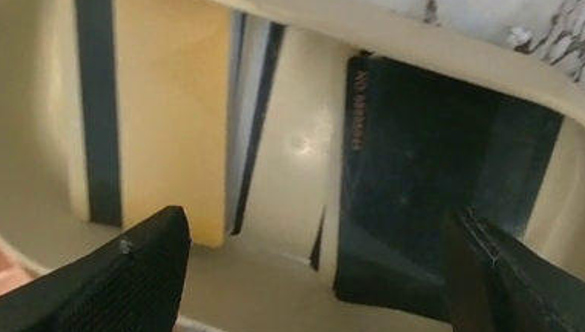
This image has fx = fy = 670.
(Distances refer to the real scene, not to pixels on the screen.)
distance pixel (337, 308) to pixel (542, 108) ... 3.6 inches
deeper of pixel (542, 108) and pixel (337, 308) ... Pixel (337, 308)
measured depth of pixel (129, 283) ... 4.4 inches
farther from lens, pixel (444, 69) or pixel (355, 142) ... Pixel (355, 142)
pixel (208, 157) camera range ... 8.1 inches
